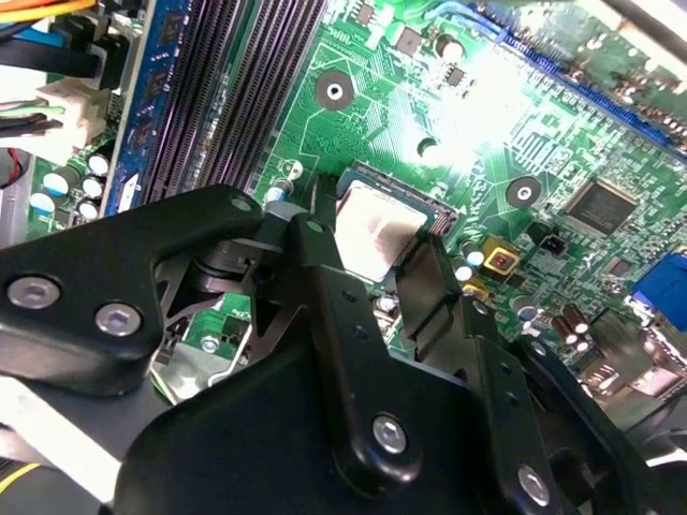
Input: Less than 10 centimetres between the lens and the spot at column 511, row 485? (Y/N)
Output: Y
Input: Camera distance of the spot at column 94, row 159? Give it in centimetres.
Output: 13.0 centimetres
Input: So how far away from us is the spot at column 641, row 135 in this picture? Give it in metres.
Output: 0.139 metres
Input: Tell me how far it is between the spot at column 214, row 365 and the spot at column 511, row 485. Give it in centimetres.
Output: 16.7 centimetres
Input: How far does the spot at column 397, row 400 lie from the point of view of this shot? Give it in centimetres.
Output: 7.0 centimetres
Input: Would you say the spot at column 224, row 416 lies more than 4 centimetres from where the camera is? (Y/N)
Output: Y
